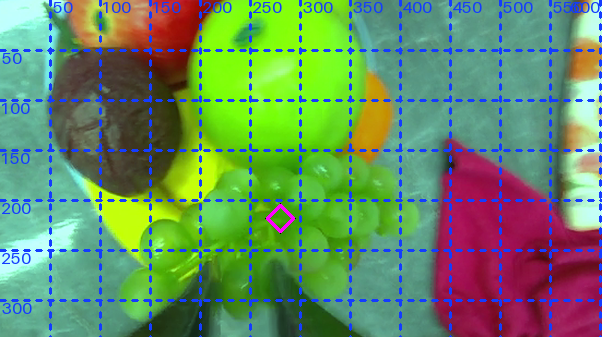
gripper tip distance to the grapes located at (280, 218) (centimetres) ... 2.5
